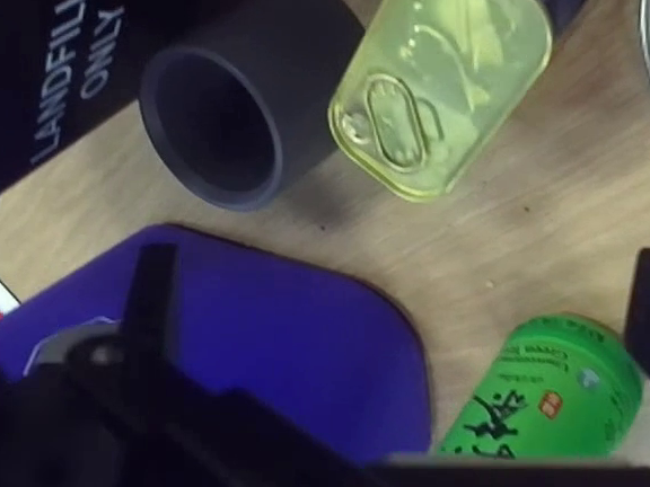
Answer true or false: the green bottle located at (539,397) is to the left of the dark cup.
false
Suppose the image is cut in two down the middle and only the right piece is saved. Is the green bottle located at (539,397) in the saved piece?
yes
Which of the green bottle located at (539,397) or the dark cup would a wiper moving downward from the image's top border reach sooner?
the dark cup
